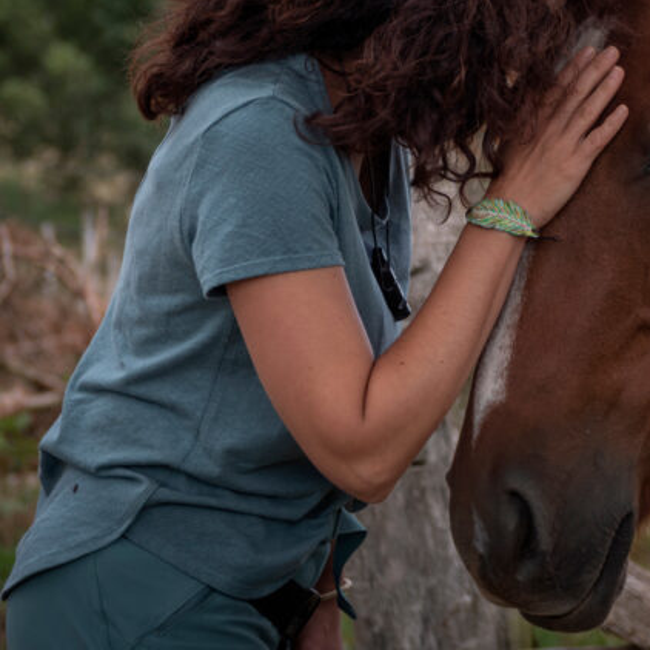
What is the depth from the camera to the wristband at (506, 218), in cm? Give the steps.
Edges: (466, 214), (538, 233)
True span across the line of sight ≈ 6.2 cm
Span in the image = √((538 - 466)² + (233 - 214)²) = 74 px
Focal length ≈ 4170 px
Depth = focal length × true span / span in the image = 4170 × 6.2 / 74 = 349.4 cm
